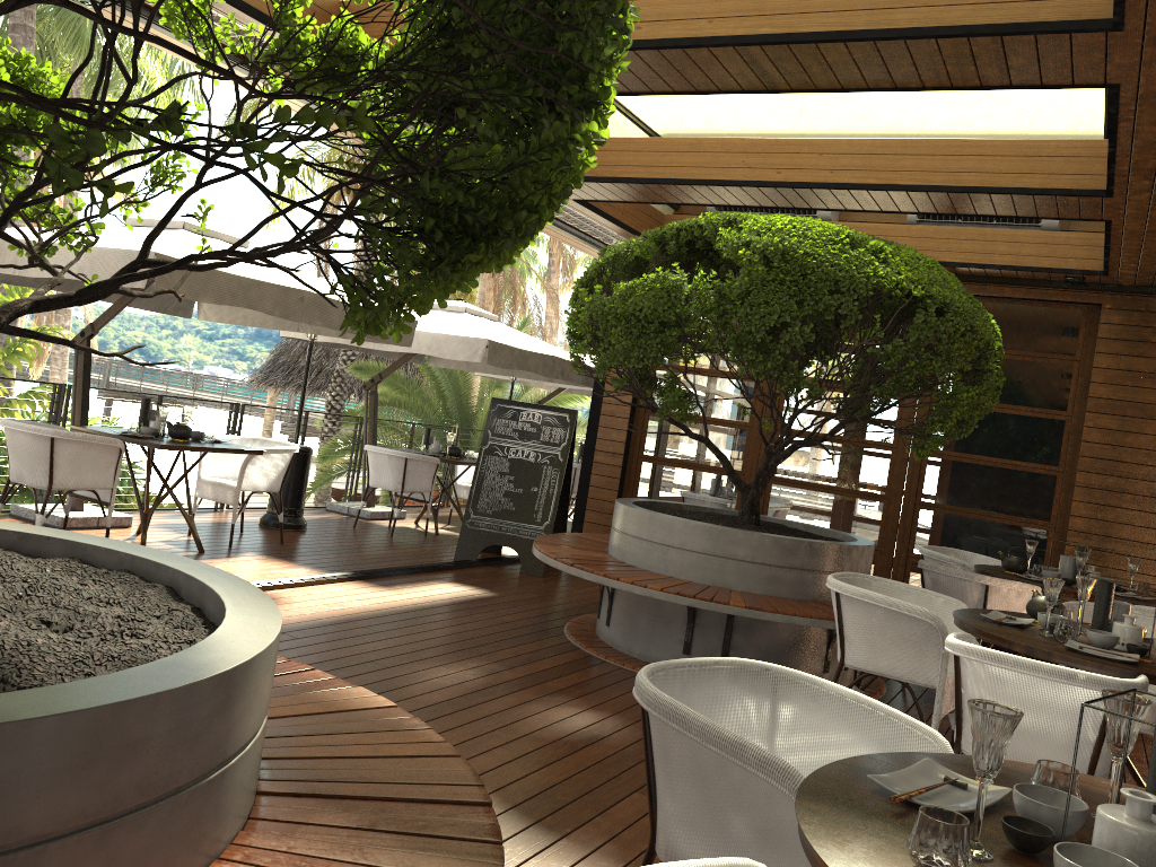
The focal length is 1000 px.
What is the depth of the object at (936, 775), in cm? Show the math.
Edge pixels: (869, 776), (1011, 791)
True span ≈ 25.5 cm
Span in the image = sqrt((1011 - 869)^2 + (791 - 776)^2) = 143 px
Distance from the camera = focal length * true span / span in the image = 1000 * 25.5 / 143 = 178.3 cm
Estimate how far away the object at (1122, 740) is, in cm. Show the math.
Edge pixels: (1107, 694), (1117, 802)
True span ≈ 19.5 cm
Span in the image = sqrt((1117 - 1107)^2 + (802 - 694)^2) = 108 px
Distance from the camera = focal length * true span / span in the image = 1000 * 19.5 / 108 = 180.6 cm
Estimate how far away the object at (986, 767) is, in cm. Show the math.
Edge pixels: (987, 699), (990, 862)
True span ≈ 25.2 cm
Span in the image = sqrt((990 - 987)^2 + (862 - 699)^2) = 163 px
Distance from the camera = focal length * true span / span in the image = 1000 * 25.2 / 163 = 154.6 cm
